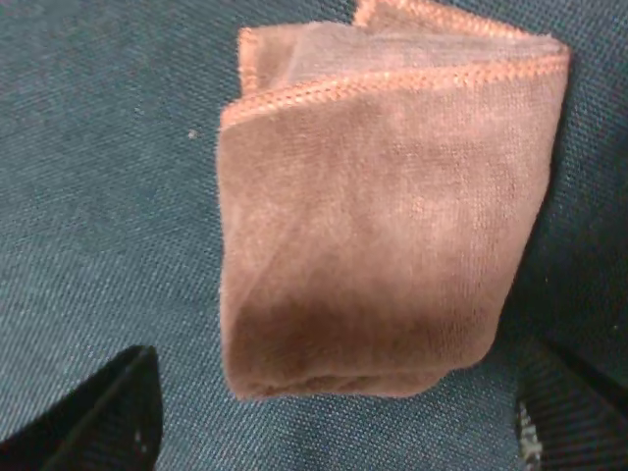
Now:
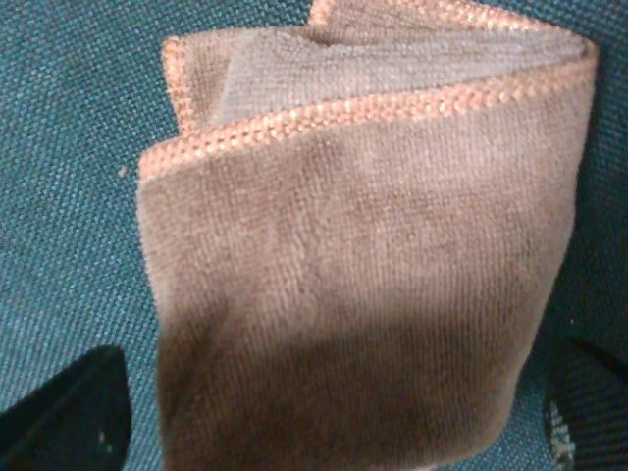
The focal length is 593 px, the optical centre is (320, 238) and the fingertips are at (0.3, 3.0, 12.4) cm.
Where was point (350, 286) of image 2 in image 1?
[378, 212]
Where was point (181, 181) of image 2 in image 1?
[255, 126]
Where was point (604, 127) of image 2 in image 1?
[576, 119]
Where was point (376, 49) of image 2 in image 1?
[409, 36]
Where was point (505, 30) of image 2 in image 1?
[503, 37]
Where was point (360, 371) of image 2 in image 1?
[379, 284]
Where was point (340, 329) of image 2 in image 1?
[367, 245]
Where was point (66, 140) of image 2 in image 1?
[149, 106]
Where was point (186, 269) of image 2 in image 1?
[256, 191]
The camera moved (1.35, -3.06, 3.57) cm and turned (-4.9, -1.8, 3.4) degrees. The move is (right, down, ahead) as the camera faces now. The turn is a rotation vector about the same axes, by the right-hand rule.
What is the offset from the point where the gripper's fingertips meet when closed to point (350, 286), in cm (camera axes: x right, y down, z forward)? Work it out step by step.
In image 1: (378, 212)
Lens distortion: small
With the camera's turn undone = (378, 212) rotated by (4.9, 1.8, -3.4) degrees = (394, 157)
Shift in y = 157 − 286 = -129 px
Pixels from centre = 157 − 238 = -81 px
Depth = (focal length × move down − pixels from centre × move ahead) / shift = (593 × (-3.06) − (-81) × 3.57) / (-129) = (-1814.58 − (-289.17)) / (-129) = -1525.41 / (-129) = 11.8 cm
Right of the camera = (x − centre x) × depth / focal length = (350 − 320) × 11.8 / 593 = 0.6 cm
Down from the camera = (y − centre y) × depth / focal length = (286 − 238) × 11.8 / 593 = 1.0 cm
Offset = (right, down, depth) − fingertips = (0.6, 1.0, 11.8) − (0.3, 3.0, 12.4) = (0.3, -2.0, -0.6) cm
Between the fingers? no
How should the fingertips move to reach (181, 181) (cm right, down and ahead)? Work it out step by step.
In image 1: (255, 126)
Lens distortion: small
With the camera's turn undone = (255, 126) rotated by (4.9, 1.8, -3.4) degrees = (265, 77)
Shift in y = 77 − 181 = -104 px
Pixels from centre = 77 − 238 = -161 px
Depth = (focal length × move down − pixels from centre × move ahead) / shift = (593 × (-3.06) − (-161) × 3.57) / (-104) = (-1814.58 − (-574.77)) / (-104) = -1239.81 / (-104) = 11.9 cm
Right of the camera = (x − centre x) × depth / focal length = (181 − 320) × 11.9 / 593 = -2.8 cm
Down from the camera = (y − centre y) × depth / focal length = (181 − 238) × 11.9 / 593 = -1.1 cm
Offset = (right, down, depth) − fingertips = (-2.8, -1.1, 11.9) − (0.3, 3.0, 12.4) = (-3.1, -4.1, -0.5) cm
Between the fingers? no
